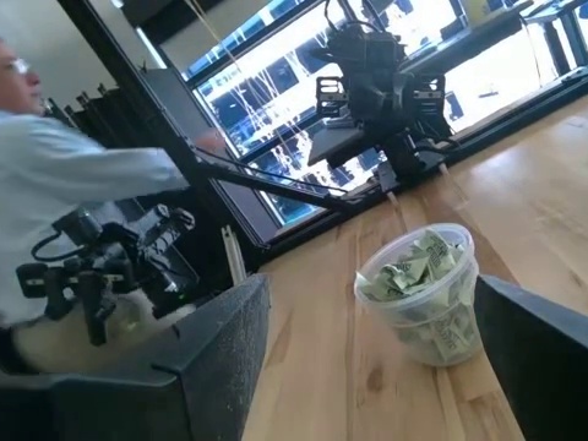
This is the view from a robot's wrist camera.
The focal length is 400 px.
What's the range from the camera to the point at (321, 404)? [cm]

36 cm.

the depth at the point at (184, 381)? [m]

0.06 m.

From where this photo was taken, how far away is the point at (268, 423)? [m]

0.38 m.

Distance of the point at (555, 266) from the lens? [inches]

13 in.

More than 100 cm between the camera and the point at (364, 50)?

Nope.

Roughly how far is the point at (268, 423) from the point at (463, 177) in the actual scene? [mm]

460 mm.

